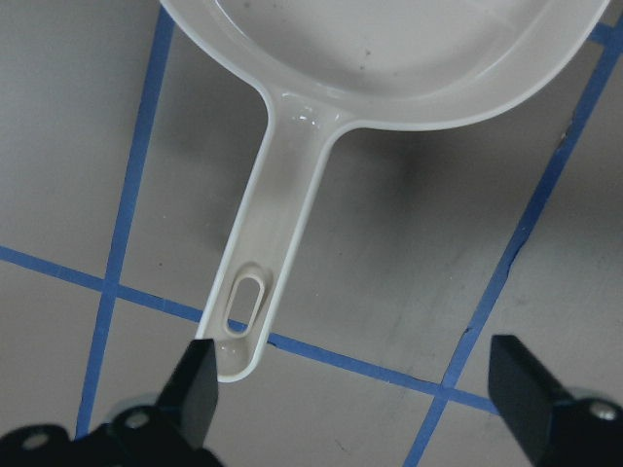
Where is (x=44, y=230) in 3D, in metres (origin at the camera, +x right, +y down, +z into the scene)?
(-0.176, -0.001, 0.291)

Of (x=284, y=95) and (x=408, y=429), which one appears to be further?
(x=408, y=429)

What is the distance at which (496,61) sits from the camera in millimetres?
248

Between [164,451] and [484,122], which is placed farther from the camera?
[484,122]

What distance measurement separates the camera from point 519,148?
0.870 ft

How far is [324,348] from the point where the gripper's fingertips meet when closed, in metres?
0.155

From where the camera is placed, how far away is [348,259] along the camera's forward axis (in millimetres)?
289

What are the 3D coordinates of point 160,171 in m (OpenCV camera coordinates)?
(-0.097, -0.037, 0.277)

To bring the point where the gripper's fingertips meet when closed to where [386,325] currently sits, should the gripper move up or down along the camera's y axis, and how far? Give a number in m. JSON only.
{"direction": "down", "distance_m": 0.023}

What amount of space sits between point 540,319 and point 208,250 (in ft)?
0.722

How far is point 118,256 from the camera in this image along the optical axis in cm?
29.5

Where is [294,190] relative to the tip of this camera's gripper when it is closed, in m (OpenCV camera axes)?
(-0.023, -0.058, 0.051)

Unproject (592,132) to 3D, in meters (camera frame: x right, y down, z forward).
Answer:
(0.157, -0.057, 0.261)

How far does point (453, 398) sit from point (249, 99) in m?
0.241

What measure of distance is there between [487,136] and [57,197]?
264mm

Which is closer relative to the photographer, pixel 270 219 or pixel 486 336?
pixel 270 219

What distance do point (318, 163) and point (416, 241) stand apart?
0.102m

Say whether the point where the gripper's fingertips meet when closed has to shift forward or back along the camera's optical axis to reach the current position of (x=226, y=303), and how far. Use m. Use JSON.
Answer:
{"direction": "forward", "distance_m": 0.050}

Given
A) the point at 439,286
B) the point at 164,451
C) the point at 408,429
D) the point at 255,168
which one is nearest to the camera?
the point at 164,451

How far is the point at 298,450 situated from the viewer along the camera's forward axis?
0.335 meters

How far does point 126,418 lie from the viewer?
9.6 centimetres

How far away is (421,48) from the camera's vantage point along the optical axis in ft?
0.819

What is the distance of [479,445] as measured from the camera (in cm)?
32.8

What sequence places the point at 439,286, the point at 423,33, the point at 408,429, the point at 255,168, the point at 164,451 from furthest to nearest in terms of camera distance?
the point at 408,429, the point at 439,286, the point at 423,33, the point at 255,168, the point at 164,451

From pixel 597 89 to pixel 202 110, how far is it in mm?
224

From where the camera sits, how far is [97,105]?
0.875ft

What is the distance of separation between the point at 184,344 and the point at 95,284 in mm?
71
